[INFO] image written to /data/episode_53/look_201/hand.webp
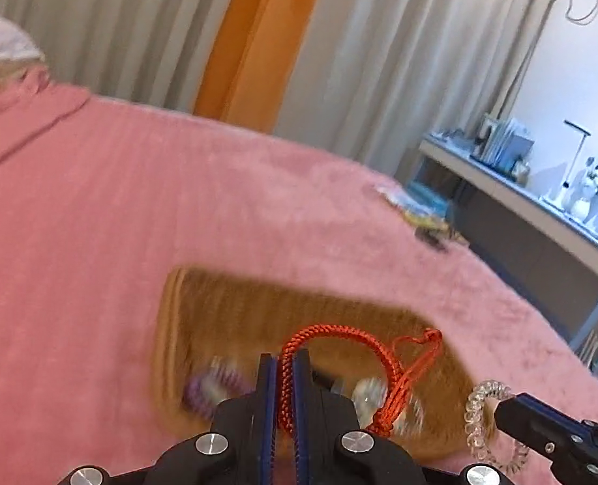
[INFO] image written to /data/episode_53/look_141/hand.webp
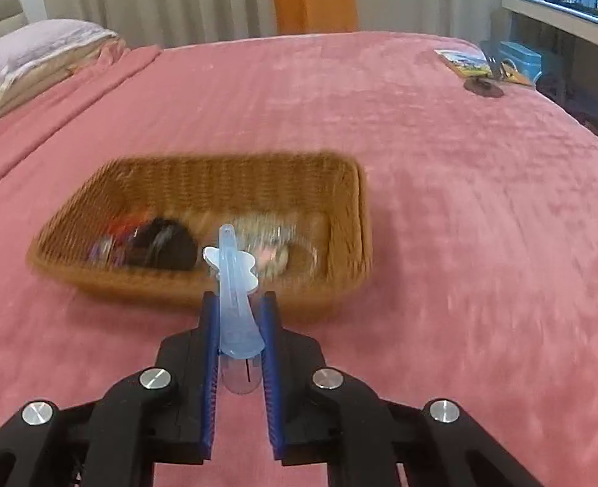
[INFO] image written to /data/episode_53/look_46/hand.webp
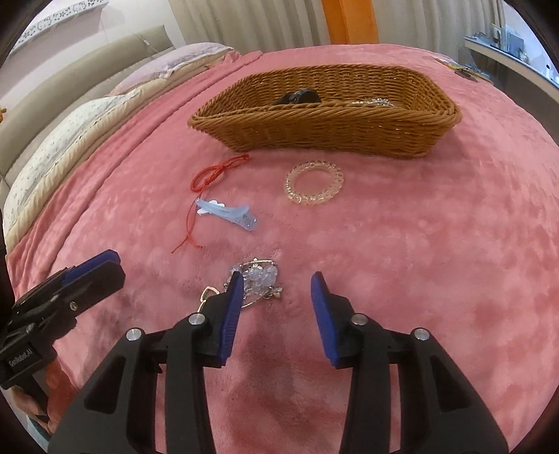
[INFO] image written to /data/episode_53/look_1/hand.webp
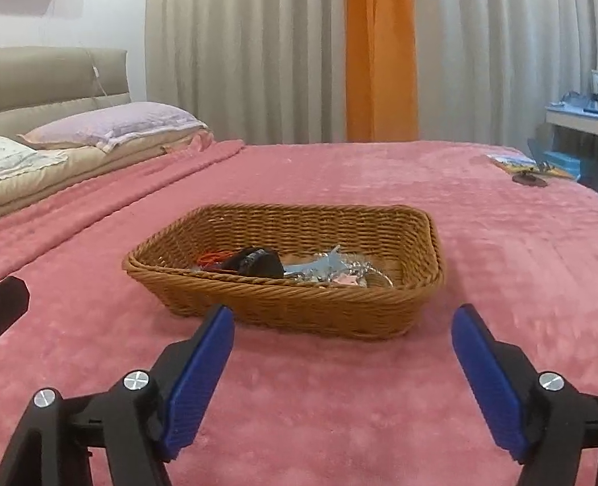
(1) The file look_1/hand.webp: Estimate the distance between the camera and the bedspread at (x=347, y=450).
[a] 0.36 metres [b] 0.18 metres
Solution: [b] 0.18 metres
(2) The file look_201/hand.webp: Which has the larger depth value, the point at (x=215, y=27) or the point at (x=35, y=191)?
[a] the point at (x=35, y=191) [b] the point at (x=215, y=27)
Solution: [b] the point at (x=215, y=27)
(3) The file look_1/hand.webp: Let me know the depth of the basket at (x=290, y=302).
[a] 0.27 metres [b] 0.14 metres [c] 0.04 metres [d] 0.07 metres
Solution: [a] 0.27 metres
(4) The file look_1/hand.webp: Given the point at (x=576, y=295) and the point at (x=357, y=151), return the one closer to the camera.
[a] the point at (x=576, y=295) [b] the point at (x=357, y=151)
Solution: [a] the point at (x=576, y=295)
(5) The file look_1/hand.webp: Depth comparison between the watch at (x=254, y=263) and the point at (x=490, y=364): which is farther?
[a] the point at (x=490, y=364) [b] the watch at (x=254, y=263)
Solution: [b] the watch at (x=254, y=263)
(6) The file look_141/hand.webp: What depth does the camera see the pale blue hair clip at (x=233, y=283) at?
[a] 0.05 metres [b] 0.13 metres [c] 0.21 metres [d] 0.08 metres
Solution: [b] 0.13 metres
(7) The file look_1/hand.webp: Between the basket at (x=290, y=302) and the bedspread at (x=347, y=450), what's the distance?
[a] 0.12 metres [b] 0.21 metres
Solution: [a] 0.12 metres
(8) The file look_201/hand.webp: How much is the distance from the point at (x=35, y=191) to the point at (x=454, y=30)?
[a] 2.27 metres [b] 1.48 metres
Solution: [a] 2.27 metres
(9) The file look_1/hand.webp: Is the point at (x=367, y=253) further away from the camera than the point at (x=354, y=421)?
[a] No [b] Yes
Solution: [b] Yes
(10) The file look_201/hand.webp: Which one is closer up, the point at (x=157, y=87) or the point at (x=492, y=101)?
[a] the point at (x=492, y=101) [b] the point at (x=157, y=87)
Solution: [b] the point at (x=157, y=87)
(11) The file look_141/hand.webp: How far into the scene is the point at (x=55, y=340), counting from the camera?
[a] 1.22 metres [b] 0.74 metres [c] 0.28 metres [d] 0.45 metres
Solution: [c] 0.28 metres
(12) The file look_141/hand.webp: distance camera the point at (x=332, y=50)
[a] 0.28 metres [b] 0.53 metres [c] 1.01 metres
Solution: [c] 1.01 metres
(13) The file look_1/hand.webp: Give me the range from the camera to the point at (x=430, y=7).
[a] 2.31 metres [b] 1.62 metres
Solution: [b] 1.62 metres
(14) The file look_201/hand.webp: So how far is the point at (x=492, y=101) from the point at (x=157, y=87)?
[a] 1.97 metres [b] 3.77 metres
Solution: [a] 1.97 metres
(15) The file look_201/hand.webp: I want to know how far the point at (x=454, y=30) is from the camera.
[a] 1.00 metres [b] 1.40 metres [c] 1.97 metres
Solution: [c] 1.97 metres
